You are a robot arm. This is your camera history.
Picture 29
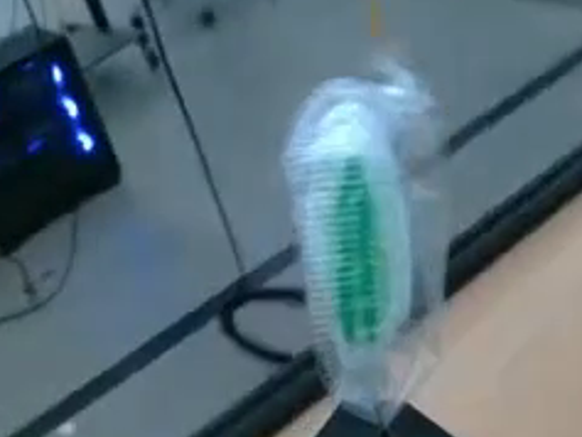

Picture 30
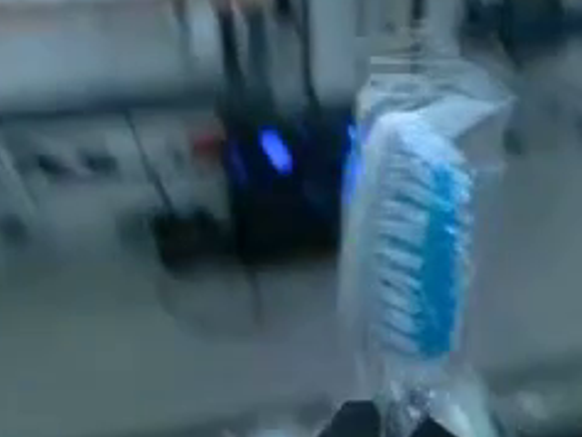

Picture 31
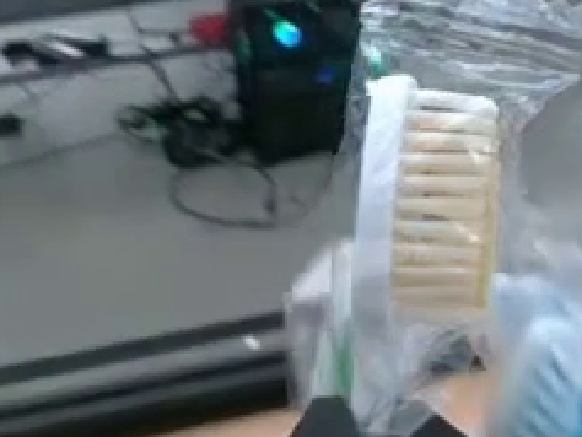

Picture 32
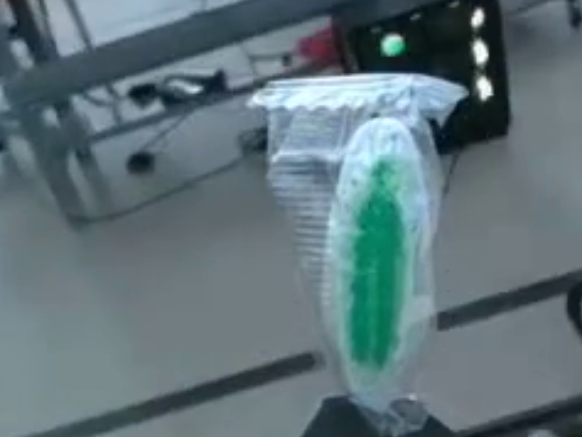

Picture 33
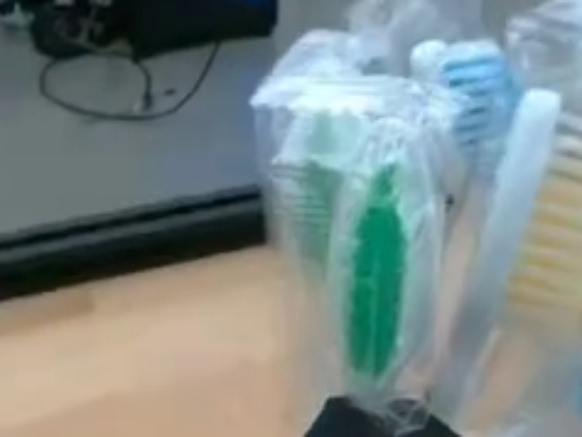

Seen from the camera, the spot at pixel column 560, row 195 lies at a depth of 0.12 metres.
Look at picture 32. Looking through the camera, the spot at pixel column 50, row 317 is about 2.28 metres away.
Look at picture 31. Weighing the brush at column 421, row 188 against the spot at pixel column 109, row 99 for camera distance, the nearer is the brush at column 421, row 188.
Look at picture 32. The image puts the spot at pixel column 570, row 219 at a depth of 2.03 metres.
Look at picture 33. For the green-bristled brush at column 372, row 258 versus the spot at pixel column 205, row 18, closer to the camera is the green-bristled brush at column 372, row 258.
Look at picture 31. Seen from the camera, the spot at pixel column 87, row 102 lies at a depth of 2.97 metres.
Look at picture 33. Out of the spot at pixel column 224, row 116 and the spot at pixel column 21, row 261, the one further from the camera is the spot at pixel column 224, row 116.
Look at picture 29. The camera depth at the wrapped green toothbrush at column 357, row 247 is 0.10 metres.
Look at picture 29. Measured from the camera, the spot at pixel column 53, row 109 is 2.35 metres away.
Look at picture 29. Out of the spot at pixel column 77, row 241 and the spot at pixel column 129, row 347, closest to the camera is the spot at pixel column 129, row 347.
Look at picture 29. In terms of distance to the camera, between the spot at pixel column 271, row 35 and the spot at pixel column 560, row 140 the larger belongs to the spot at pixel column 271, row 35.
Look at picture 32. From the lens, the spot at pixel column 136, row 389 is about 1.90 metres away.
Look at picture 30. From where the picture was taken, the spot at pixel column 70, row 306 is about 2.37 metres away.
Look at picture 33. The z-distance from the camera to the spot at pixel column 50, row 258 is 0.32 metres.
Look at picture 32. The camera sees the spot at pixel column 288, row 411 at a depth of 1.70 metres.
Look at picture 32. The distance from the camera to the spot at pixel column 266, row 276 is 2.17 metres.
